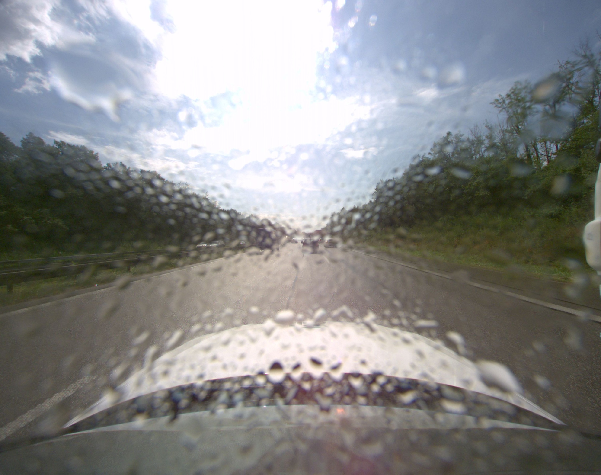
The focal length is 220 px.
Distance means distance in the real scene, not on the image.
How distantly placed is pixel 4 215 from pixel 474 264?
151ft

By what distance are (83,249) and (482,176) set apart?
49444mm

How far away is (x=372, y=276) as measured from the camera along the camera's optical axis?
8469 mm

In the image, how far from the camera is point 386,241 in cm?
3482

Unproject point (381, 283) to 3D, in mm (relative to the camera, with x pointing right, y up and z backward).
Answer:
(2464, -1515, -7242)

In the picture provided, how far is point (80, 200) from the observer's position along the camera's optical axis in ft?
122

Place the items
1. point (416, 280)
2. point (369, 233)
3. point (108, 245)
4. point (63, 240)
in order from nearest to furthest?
point (416, 280), point (63, 240), point (108, 245), point (369, 233)

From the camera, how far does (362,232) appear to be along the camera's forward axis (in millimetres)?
61429

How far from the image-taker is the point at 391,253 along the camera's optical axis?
20.0 metres

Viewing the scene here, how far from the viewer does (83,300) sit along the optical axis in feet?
19.0

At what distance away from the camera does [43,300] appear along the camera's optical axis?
590 cm

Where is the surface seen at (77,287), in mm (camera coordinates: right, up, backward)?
(-7261, -1616, -7173)

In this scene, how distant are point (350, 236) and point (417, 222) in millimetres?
35272

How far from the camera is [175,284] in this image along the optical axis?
7.48 metres

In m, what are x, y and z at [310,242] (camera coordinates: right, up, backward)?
(0.61, -0.67, -22.63)

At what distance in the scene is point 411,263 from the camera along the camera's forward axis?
496 inches

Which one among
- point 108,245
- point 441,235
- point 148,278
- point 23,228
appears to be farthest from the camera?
point 108,245

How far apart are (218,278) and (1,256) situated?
3198cm

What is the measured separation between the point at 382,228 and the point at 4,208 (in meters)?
55.2

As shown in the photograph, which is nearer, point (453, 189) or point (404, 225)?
point (453, 189)

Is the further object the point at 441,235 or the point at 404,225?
the point at 404,225

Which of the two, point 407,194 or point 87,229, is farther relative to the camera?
point 87,229

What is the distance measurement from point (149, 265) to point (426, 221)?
29469 mm
